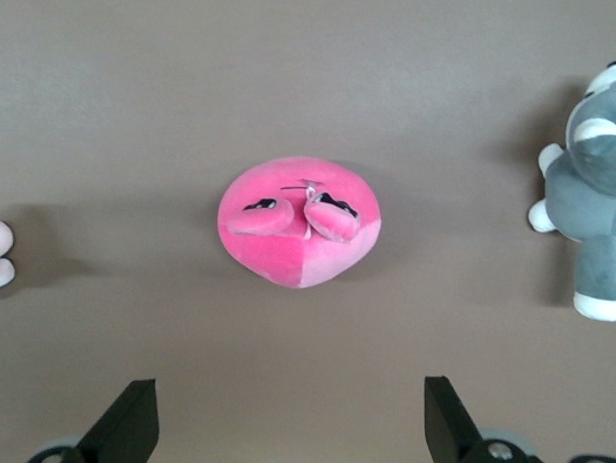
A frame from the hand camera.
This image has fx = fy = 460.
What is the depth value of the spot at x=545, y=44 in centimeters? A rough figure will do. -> 54
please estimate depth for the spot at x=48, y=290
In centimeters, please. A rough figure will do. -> 66
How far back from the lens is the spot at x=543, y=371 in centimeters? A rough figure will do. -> 62
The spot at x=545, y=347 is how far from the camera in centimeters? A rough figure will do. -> 62
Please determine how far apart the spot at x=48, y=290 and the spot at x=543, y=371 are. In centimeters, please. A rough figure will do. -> 71
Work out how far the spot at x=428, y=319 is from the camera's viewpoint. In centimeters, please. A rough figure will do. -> 62
